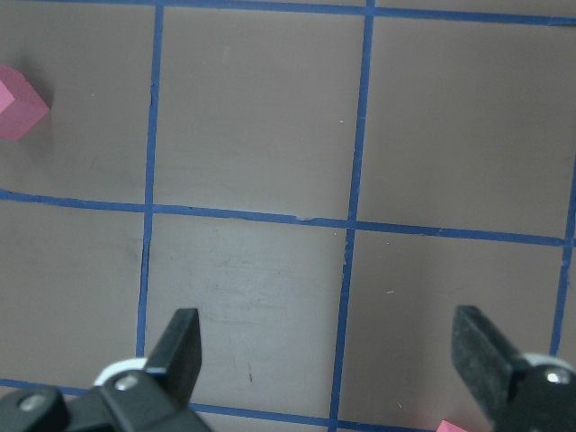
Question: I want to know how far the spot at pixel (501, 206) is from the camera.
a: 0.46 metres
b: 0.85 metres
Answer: a

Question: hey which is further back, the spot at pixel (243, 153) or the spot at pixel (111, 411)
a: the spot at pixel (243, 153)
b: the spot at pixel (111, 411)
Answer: a

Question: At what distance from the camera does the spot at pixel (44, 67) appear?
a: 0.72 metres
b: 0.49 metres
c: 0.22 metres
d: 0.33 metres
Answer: b

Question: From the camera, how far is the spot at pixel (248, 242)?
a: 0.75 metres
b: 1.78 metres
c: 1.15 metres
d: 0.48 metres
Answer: d

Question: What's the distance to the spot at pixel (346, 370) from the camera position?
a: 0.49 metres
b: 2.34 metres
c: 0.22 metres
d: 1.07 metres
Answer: a

